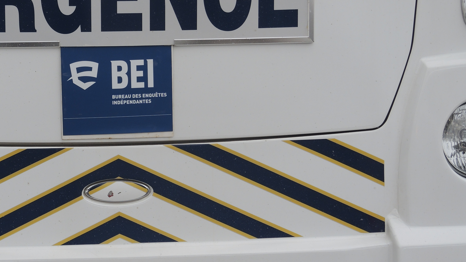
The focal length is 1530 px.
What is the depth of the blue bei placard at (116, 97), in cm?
349.4
